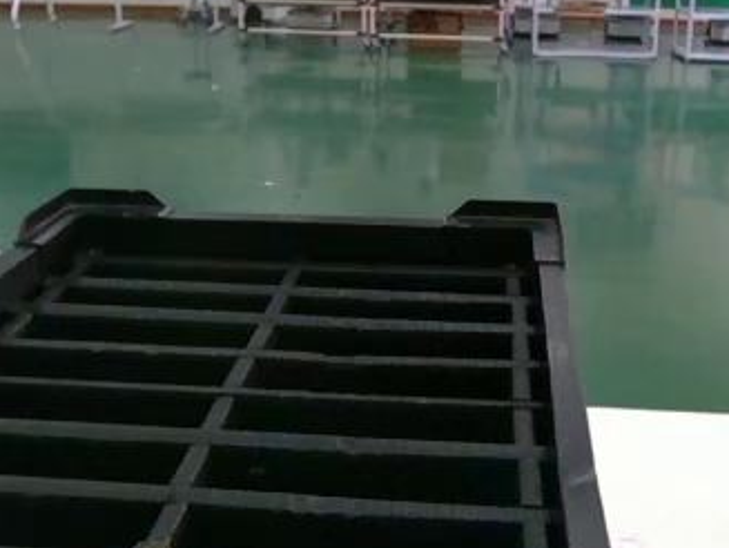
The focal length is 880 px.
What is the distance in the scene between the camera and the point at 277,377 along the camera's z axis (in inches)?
17.57

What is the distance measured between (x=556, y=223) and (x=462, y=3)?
236.32 inches

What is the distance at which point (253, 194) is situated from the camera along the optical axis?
3420 millimetres

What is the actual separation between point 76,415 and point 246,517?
0.404 ft

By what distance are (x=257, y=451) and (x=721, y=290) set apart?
256.6 cm

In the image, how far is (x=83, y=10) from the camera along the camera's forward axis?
7504 mm

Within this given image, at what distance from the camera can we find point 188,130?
4.289 metres

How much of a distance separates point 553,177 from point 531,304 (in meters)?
3.264

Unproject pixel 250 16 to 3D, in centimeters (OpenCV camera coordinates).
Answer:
(-89.8, -204.1, 685.6)

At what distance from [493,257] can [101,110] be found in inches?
171.68

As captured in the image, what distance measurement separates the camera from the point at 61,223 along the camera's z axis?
0.562m

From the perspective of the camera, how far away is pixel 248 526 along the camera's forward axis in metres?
0.351

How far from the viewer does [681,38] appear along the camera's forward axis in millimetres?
6148

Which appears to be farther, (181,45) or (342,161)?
(181,45)

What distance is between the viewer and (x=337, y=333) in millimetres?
481

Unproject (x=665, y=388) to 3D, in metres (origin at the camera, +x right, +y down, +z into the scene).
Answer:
(0.747, 0.285, 2.148)

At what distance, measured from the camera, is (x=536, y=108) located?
4.769 meters

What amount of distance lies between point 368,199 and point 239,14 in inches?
154.11

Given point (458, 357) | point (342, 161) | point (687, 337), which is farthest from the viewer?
point (342, 161)

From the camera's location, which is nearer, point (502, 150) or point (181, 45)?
point (502, 150)

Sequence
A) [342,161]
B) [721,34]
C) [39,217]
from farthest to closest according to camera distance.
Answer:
[721,34]
[342,161]
[39,217]

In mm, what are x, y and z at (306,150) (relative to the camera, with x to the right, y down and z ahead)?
(-260, -566, 3985)

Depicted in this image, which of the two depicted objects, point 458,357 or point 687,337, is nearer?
point 458,357
